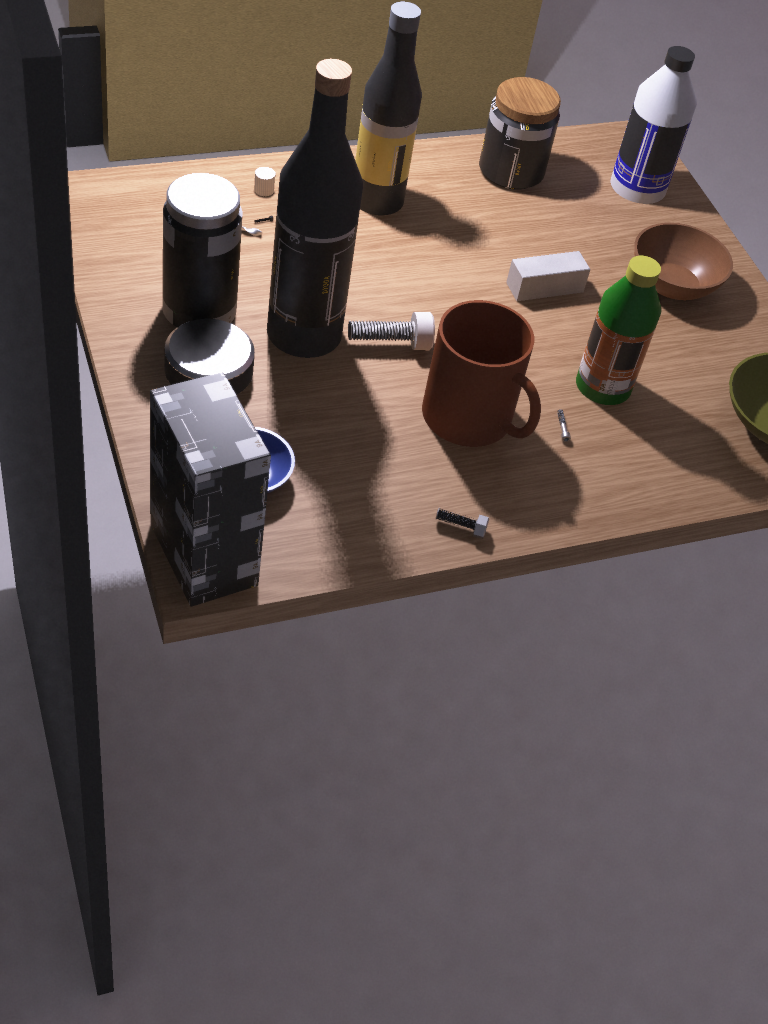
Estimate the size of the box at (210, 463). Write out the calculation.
Physical span ≈ 19.4 cm
Endpoints: (210, 375), (210, 600)
Span in pixels = 600 - 375 = 225 px
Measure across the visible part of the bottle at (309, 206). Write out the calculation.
Physical span ≈ 7.5 cm
Endpoints: (277, 204), (359, 211)
Span in pixels = √((359 - 277)² + (211 - 204)²) = 82 px
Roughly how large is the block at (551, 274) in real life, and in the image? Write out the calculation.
Physical span ≈ 8.8 cm
Endpoints: (506, 281), (589, 270)
Span in pixels = √((589 - 506)² + (281 - 270)²) = 84 px
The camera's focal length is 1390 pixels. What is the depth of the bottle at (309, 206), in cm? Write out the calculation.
Depth = focal length × physical span / span in pixels = 1390 × 7.5 / 82 = 127.1 cm
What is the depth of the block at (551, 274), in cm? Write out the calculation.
Depth = focal length × physical span / span in pixels = 1390 × 8.8 / 84 = 145.6 cm
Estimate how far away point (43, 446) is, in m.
1.03
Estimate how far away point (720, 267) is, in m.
1.51
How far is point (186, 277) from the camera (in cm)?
132.2
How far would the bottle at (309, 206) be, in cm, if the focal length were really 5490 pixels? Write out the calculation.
Depth = focal length × physical span / span in pixels = 5490 × 7.5 / 82 = 502.1 cm
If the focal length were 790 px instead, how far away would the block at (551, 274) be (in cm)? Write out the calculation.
Depth = focal length × physical span / span in pixels = 790 × 8.8 / 84 = 82.8 cm
